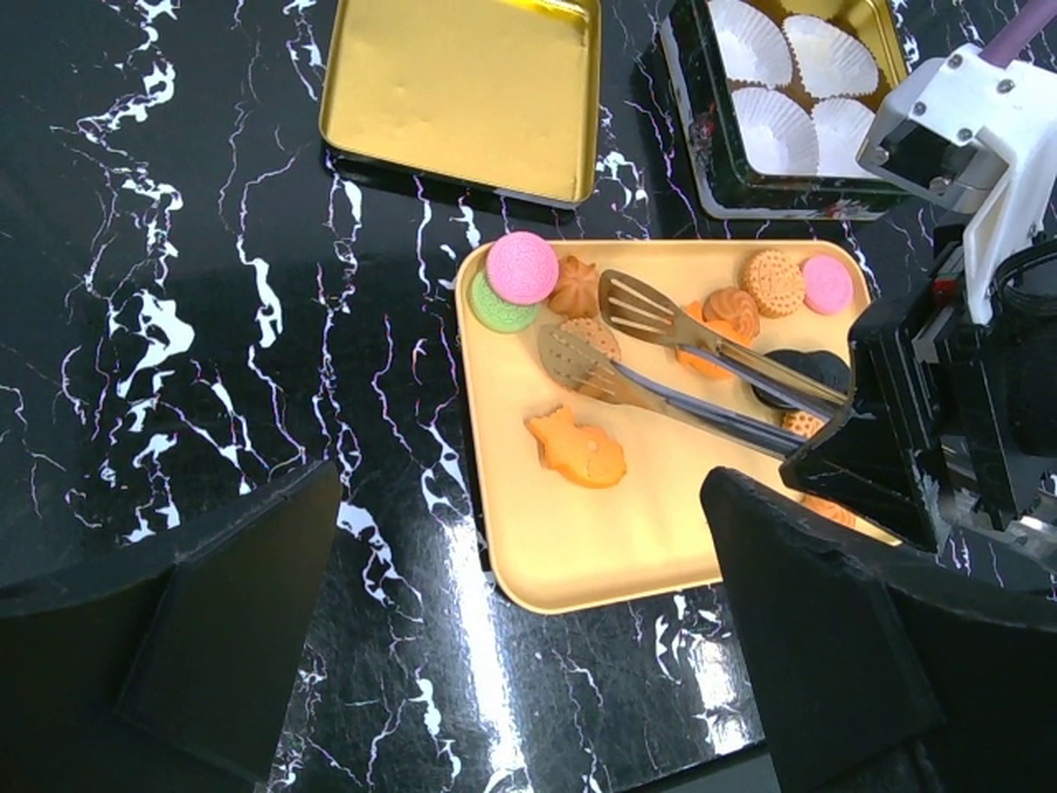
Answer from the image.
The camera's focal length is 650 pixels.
Prompt: For the tray at (x=474, y=91), the stationary target, which direction must the orange cookie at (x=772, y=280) be moved horizontally in the image?
Response: left

Prompt: To reach the pink disc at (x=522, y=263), does the orange cookie need to go left or right, judging by the image?
Response: left

Prompt: Does the pink disc measure under 1 inch across? Return a boolean.
Response: False

Prompt: The tray at (x=474, y=91) won't move. To reach it, does the pink disc go up or down in the image?
Response: up

